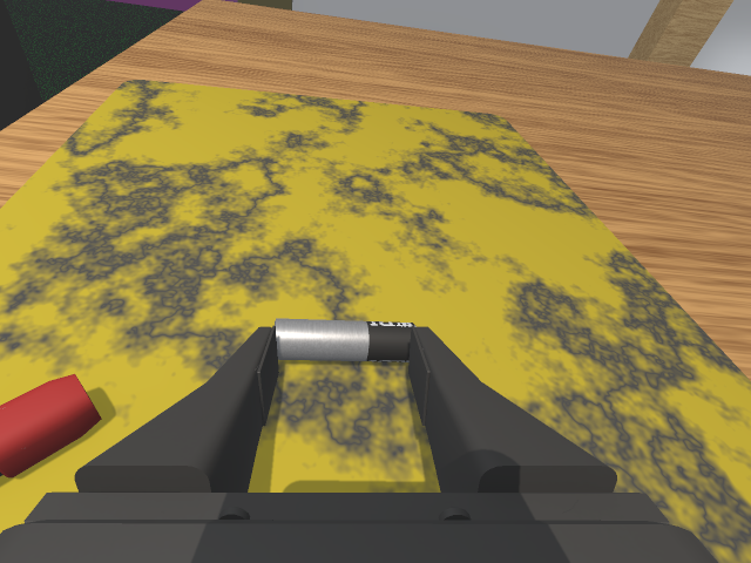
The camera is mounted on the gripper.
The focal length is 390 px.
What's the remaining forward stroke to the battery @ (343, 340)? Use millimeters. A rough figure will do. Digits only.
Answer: 6
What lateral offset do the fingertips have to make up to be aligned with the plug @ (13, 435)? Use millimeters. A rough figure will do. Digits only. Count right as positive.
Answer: -81
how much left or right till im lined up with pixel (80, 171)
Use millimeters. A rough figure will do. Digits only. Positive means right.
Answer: -141
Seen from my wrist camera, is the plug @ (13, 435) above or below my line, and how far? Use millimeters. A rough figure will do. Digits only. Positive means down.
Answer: +3
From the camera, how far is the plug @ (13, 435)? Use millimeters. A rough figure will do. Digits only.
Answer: 97
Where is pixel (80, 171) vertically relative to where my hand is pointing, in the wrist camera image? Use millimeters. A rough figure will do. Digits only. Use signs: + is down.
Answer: -44
